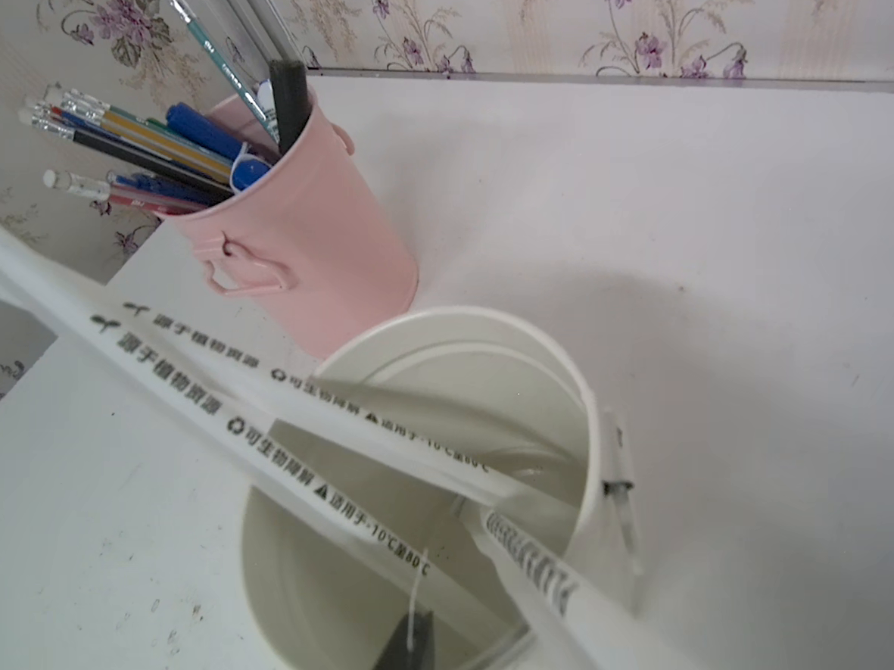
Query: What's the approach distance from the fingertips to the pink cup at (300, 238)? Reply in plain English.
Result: 17.9cm from the fingertips.
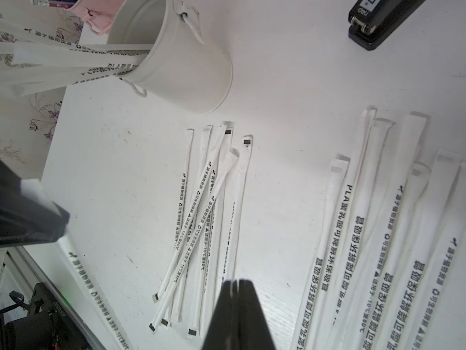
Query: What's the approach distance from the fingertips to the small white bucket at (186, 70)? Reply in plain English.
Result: 19.1cm from the fingertips.
